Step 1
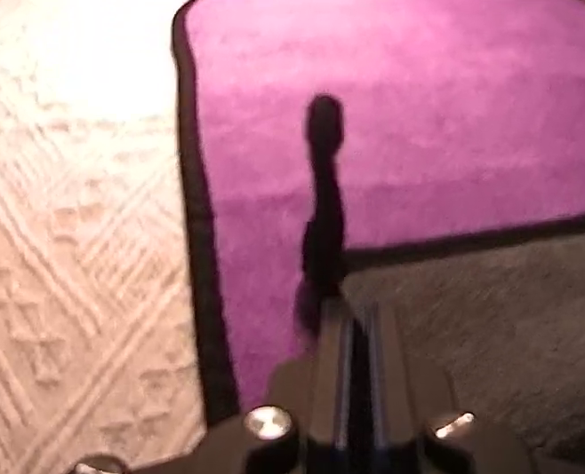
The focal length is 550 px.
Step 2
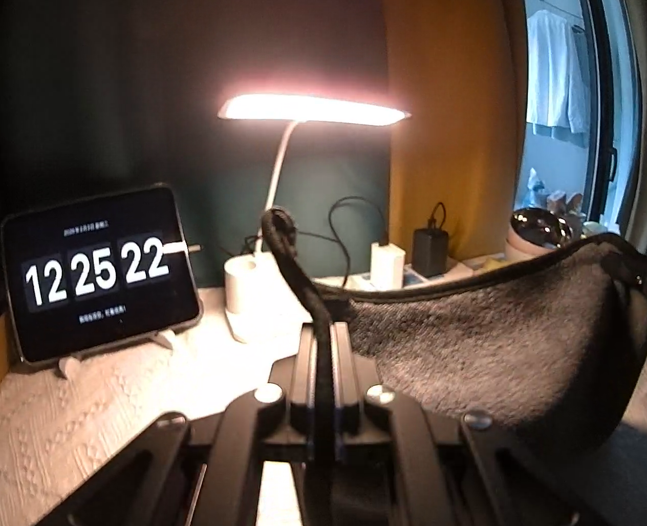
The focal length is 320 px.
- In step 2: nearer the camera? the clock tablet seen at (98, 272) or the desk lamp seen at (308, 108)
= desk lamp
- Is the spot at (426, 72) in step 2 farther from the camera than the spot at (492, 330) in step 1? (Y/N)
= Y.
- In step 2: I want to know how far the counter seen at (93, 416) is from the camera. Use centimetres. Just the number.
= 21.4
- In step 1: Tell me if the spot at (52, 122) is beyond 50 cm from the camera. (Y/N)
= N.
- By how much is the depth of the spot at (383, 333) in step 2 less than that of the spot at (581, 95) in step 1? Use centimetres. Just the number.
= 10.8
